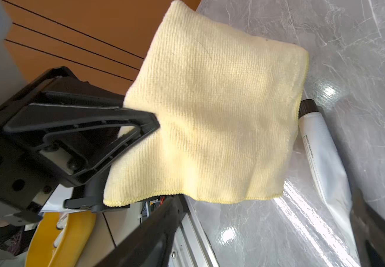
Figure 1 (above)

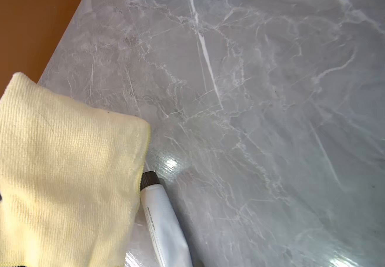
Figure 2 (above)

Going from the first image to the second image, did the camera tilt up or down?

up

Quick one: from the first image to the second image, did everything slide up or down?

down

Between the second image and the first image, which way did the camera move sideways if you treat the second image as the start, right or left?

left

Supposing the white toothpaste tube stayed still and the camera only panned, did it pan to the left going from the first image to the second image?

no

